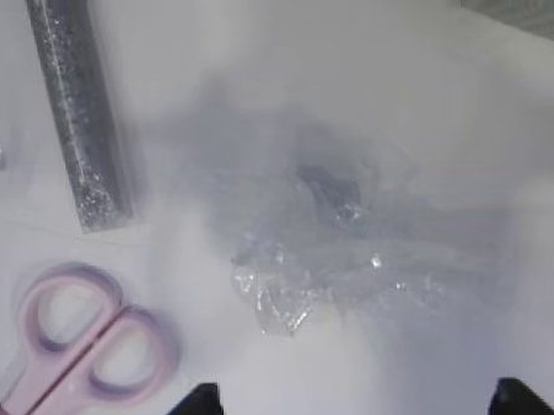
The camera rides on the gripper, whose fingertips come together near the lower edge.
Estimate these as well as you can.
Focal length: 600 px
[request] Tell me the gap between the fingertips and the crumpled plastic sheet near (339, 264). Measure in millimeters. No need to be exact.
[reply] 98 mm
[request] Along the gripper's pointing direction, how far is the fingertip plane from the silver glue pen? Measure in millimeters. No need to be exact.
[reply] 97 mm
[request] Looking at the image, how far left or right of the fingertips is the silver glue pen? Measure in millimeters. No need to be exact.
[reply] left: 85 mm
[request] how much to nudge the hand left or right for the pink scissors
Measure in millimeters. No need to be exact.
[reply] left: 96 mm
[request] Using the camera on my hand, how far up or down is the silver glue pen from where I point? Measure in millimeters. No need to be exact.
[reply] up: 38 mm
